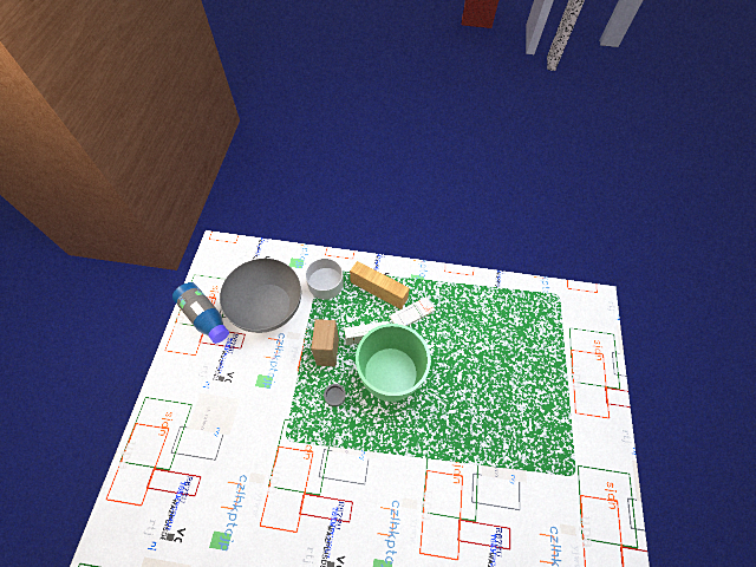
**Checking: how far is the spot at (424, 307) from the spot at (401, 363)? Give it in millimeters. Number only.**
108

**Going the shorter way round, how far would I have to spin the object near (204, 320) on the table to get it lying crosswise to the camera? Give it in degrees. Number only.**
47

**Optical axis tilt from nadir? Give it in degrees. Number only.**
28

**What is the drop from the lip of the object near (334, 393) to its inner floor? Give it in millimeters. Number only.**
10

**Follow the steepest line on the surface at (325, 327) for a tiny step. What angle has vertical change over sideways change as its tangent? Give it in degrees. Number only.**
0

